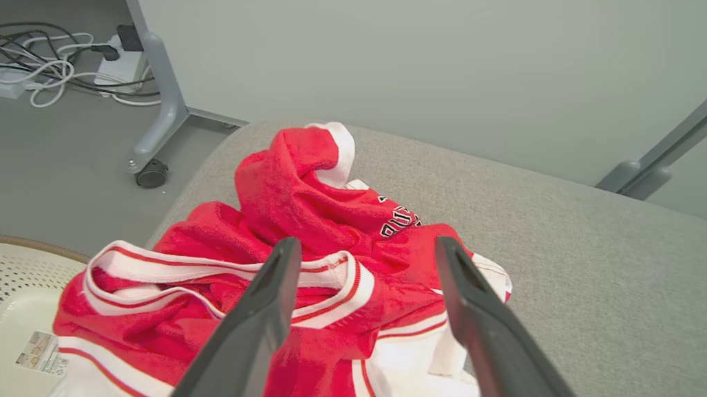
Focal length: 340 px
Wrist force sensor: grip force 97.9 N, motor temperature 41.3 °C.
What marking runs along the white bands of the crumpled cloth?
A thin red stripe
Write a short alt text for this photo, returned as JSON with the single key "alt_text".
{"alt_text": "A crumpled red and white garment lies on a grey surface in front of two dark gripper fingers, with a basket and tangled cables off to the left."}
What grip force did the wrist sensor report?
The wrist sensor reported a grip force of 97.9 N.
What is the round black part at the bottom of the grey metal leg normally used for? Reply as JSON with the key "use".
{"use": "letting the furniture or partition it is attached to roll across the floor"}
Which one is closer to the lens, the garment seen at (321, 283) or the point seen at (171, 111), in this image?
the garment
